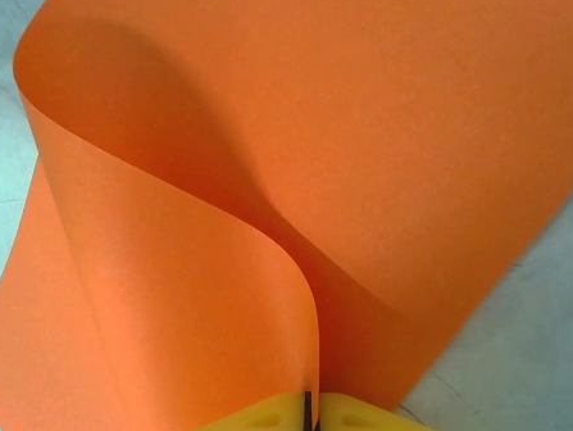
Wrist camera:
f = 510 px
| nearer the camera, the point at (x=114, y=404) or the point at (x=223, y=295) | The point at (x=223, y=295). |
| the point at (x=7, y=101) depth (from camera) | 0.120 meters. |
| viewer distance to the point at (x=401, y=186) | 0.077 meters. |
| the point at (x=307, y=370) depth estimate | 0.090 meters. |
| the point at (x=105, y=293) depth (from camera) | 0.108 meters. |
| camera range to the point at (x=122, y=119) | 0.100 meters. |
